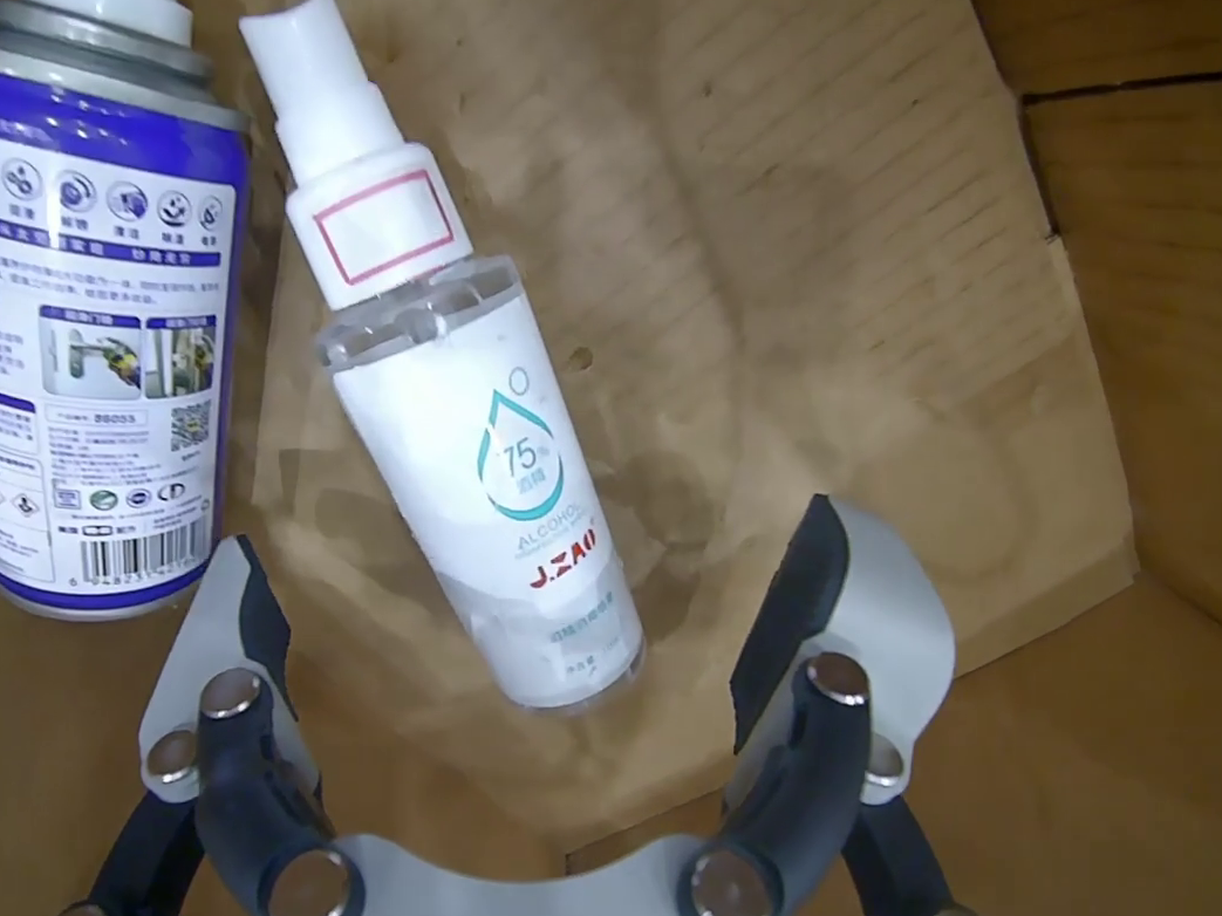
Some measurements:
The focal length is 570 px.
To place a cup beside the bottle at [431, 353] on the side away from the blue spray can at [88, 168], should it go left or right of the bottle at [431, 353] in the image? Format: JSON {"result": "right"}
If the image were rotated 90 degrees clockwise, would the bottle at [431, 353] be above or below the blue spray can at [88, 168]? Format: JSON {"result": "below"}
